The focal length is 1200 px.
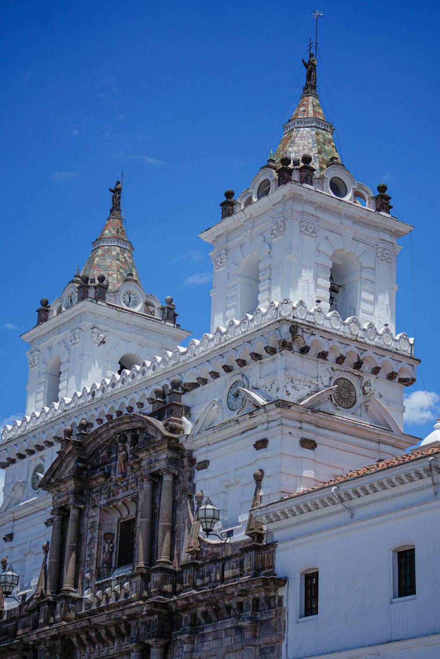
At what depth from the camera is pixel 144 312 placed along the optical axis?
176 ft

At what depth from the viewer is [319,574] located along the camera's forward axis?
106 ft

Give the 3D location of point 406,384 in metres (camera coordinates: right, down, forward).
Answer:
(6.45, 1.90, 41.31)

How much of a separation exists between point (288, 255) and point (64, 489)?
1294 centimetres

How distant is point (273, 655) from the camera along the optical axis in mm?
33406

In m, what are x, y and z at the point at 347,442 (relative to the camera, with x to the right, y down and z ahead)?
(4.15, 3.66, 38.84)

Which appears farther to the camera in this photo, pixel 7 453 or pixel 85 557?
pixel 7 453

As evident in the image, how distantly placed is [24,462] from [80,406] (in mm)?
4829

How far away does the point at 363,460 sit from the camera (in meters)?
39.1

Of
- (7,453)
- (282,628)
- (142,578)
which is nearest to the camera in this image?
(282,628)

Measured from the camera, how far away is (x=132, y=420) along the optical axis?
4325 centimetres

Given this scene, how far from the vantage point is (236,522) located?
37875 millimetres

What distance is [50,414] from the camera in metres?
49.8

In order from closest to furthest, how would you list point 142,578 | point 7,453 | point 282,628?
point 282,628
point 142,578
point 7,453

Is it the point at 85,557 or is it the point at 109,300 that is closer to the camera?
the point at 85,557

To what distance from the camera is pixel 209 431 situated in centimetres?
4003

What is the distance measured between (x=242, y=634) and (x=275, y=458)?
5.45 metres

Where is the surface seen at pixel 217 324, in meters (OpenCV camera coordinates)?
(-0.10, -0.18, 43.59)

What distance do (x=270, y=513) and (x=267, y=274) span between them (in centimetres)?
1014

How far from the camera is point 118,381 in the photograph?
4612 centimetres

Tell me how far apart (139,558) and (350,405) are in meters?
8.81

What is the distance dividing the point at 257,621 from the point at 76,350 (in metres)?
20.1

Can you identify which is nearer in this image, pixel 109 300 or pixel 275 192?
pixel 275 192
